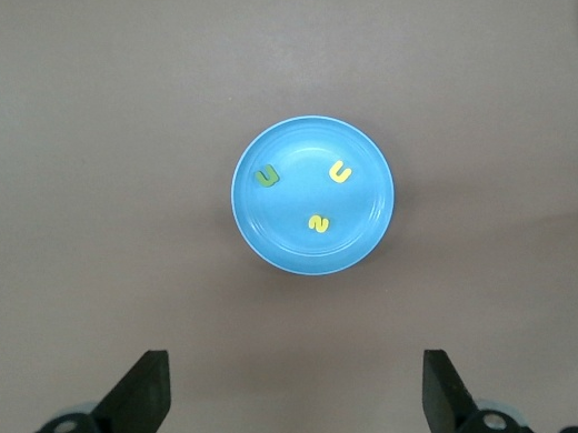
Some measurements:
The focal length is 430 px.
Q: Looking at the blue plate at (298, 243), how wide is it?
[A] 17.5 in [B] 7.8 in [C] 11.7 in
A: B
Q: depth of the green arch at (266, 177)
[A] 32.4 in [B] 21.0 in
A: B
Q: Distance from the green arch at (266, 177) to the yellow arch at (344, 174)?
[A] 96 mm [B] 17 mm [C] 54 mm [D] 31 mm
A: A
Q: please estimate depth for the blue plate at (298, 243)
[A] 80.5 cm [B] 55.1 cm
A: B
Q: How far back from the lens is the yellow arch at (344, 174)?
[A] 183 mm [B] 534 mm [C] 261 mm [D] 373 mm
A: B
